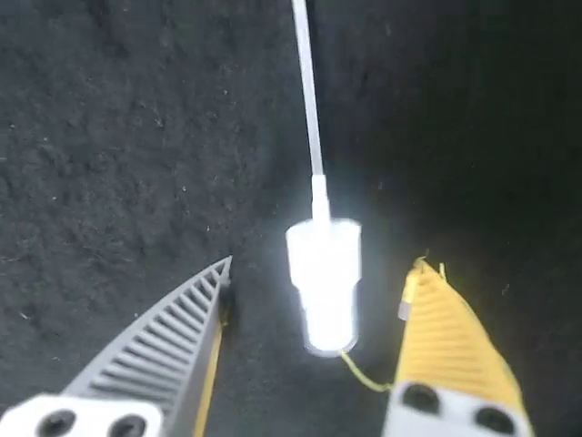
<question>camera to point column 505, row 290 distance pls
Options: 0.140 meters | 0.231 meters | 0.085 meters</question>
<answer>0.140 meters</answer>
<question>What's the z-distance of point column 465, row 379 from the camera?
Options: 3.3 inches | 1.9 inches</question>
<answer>3.3 inches</answer>
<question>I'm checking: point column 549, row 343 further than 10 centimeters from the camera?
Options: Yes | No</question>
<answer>Yes</answer>
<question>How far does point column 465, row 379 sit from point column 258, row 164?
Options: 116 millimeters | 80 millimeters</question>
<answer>80 millimeters</answer>
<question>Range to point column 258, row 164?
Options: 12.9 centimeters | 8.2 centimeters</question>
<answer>12.9 centimeters</answer>
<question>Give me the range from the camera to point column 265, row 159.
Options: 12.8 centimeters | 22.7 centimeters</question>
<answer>12.8 centimeters</answer>
